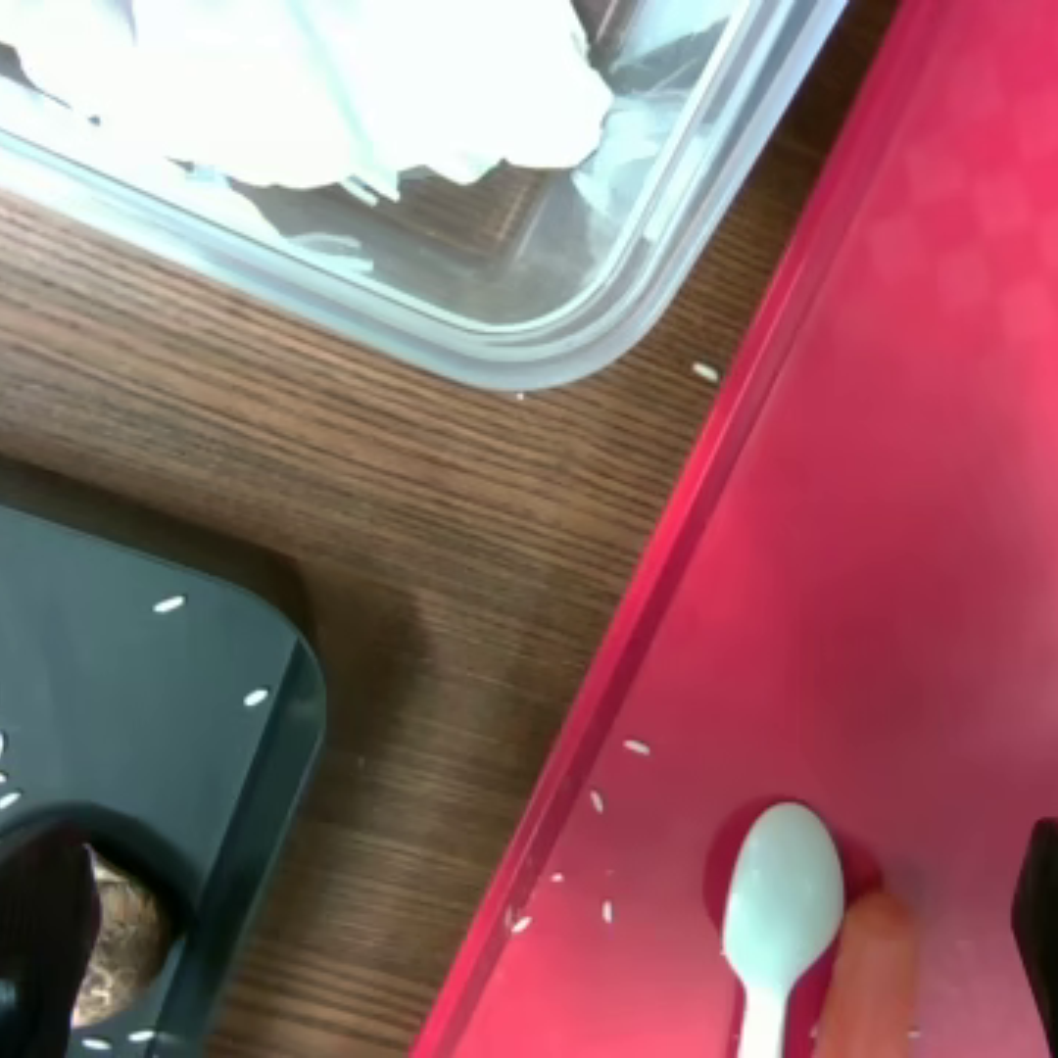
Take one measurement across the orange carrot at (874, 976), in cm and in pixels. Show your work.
Actual size ≈ 2.2 cm
Opposite edges: (834, 972), (916, 982)
Size in the image = sqrt((916 - 834)^2 + (982 - 972)^2) = 83 px
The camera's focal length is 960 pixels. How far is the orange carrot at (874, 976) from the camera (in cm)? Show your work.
Distance from the camera = focal length * actual size / size in the image = 960 * 2.2 / 83 = 25.4 cm
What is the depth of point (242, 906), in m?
0.22
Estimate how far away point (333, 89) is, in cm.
15.0
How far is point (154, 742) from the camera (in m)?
0.22
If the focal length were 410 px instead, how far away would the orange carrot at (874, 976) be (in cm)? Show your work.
Distance from the camera = focal length * actual size / size in the image = 410 * 2.2 / 83 = 10.9 cm
